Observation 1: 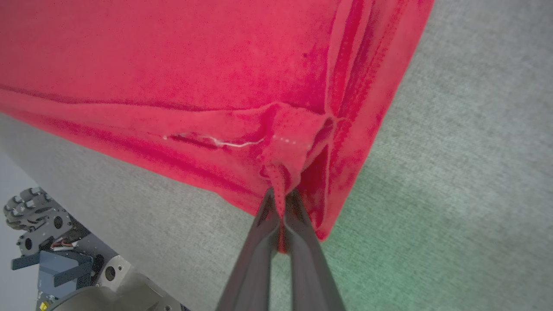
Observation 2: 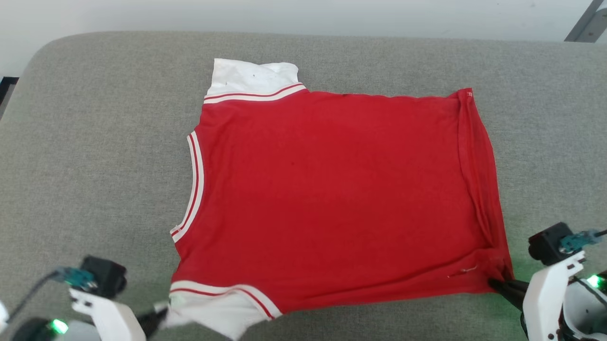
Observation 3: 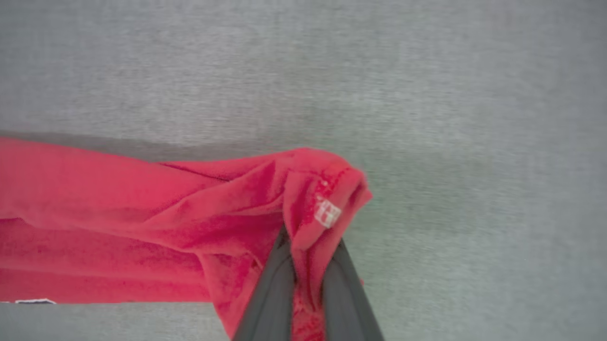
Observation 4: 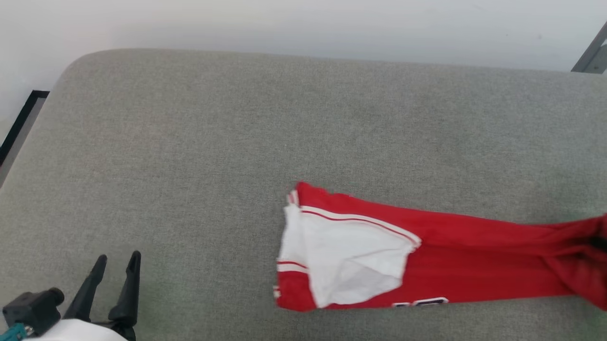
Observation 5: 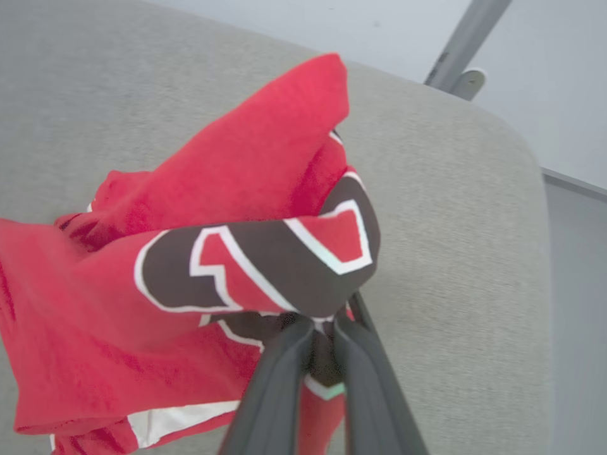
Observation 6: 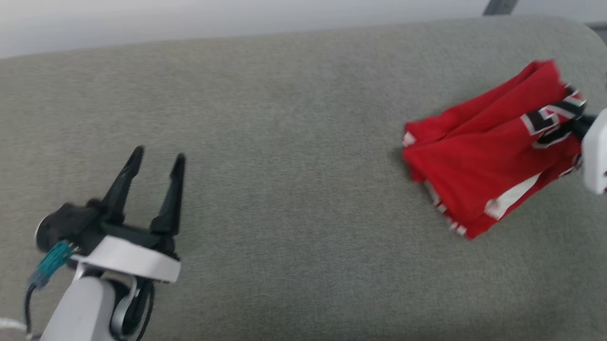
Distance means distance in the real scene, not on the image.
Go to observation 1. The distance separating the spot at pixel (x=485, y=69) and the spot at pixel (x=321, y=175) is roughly 3.4 inches.
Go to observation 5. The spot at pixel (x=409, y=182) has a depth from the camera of 11.6 inches.
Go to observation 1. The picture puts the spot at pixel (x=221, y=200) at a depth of 4.7 inches.
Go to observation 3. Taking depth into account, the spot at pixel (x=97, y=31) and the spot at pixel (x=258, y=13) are 4.4 inches apart.
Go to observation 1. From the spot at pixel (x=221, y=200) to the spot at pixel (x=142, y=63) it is 3.6 inches.
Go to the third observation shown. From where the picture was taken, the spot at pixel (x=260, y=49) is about 5.9 inches away.
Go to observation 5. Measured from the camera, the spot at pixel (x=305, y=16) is 17.0 inches away.
